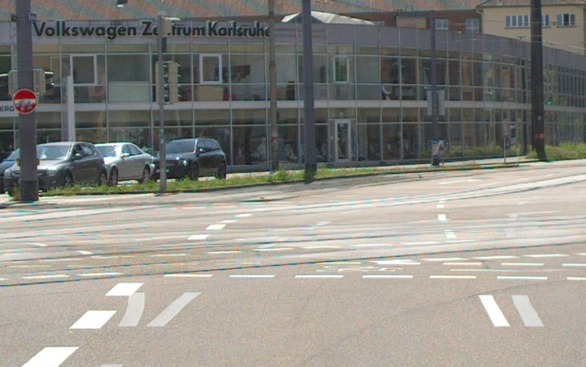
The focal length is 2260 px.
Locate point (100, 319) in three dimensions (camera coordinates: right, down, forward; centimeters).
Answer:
(-162, 113, 1897)

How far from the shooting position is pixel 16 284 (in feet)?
74.4

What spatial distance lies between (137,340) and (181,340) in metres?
0.36

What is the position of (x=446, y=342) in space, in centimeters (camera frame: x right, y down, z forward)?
(116, 119, 1704)

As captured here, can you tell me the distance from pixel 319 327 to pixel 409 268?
6.23 m

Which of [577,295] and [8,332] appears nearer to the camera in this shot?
[8,332]

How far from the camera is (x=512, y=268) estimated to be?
24.3 m

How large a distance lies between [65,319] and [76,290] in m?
2.71

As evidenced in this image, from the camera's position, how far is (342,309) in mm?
19775

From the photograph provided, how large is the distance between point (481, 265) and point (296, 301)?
4774 millimetres

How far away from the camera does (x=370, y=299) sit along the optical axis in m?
20.6

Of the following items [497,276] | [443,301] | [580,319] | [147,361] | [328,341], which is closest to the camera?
[147,361]

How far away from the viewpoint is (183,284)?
2235 cm

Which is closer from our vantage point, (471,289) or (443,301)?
(443,301)

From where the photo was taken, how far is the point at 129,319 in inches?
748

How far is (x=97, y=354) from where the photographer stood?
16.4 metres

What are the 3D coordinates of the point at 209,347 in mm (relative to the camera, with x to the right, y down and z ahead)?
(-620, 1207, 16799)

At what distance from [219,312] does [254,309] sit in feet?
1.28

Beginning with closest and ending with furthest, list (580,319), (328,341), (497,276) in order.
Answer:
(328,341), (580,319), (497,276)

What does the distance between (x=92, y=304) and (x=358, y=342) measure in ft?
12.2

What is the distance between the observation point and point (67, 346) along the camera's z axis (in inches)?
666

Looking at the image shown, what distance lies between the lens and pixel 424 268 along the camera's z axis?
80.3ft

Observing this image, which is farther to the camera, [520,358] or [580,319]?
[580,319]
